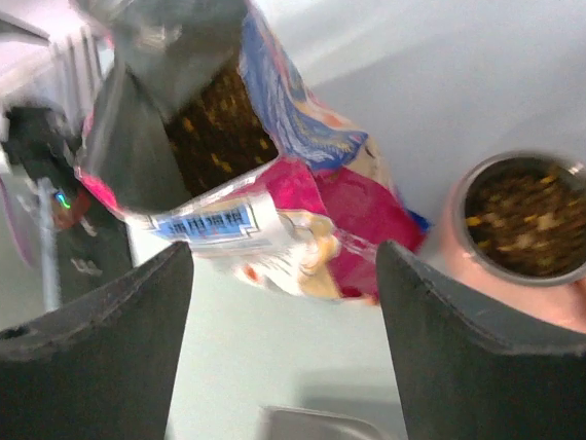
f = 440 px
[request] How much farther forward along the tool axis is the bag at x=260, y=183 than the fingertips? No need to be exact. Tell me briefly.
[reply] Around 79 mm forward.
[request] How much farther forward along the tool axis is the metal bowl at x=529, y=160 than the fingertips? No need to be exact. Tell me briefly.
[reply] Around 216 mm forward.
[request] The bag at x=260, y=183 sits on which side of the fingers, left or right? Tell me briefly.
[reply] My answer: left.
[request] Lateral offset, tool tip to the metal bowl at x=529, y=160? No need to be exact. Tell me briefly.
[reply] Around 239 mm right.
